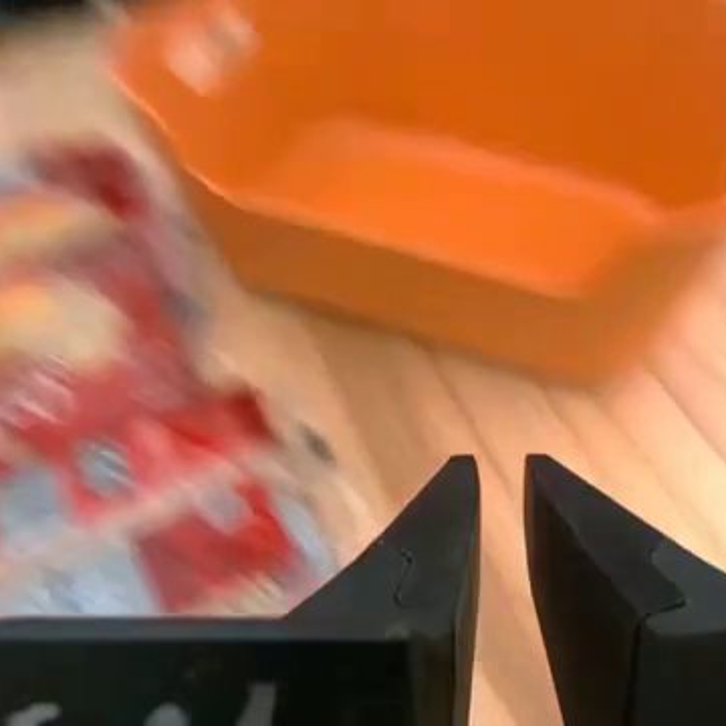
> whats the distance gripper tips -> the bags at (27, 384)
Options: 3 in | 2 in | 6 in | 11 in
11 in
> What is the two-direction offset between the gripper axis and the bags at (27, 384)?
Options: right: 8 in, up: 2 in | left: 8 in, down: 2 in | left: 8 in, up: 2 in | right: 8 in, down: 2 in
left: 8 in, down: 2 in
